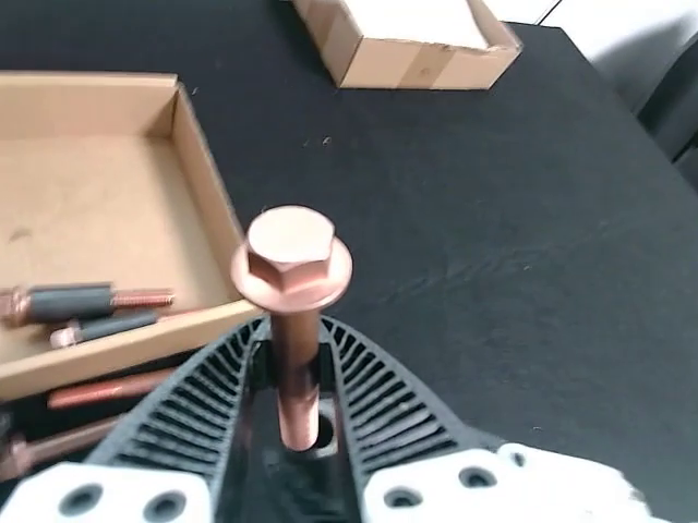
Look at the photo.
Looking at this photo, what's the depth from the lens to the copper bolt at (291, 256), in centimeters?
9.3 cm
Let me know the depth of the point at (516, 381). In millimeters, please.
313 mm
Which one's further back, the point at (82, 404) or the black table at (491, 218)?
The black table at (491, 218)
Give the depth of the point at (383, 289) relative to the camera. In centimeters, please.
32.8 cm
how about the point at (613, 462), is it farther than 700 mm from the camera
No
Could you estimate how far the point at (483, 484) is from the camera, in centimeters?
7.7 cm
